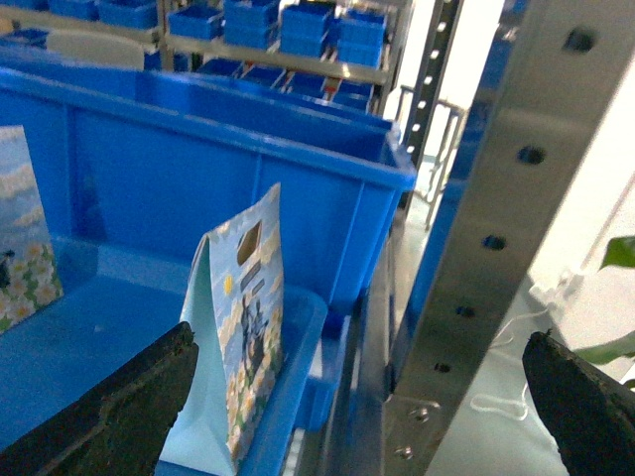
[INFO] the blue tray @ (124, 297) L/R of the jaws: Left.
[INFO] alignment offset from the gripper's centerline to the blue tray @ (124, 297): Left by 21.3 cm, down by 17.2 cm.
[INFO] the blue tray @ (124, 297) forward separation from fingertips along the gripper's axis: 23.5 cm.
